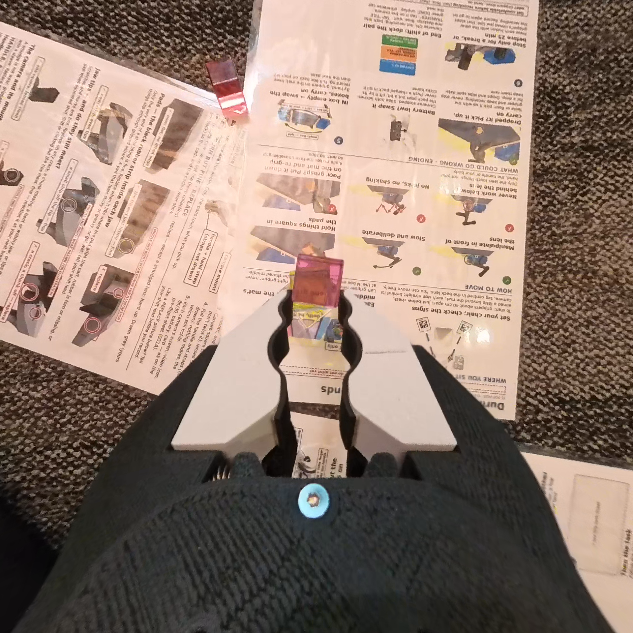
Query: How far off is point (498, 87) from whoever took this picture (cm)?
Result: That's 26.9 centimeters.
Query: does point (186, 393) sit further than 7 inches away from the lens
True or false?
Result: False
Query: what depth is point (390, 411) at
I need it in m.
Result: 0.072 meters from the camera.
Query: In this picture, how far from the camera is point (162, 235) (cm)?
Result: Depth: 25.1 centimeters.
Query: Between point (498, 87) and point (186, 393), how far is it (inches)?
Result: Around 15.3 inches.
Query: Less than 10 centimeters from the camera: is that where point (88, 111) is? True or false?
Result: False
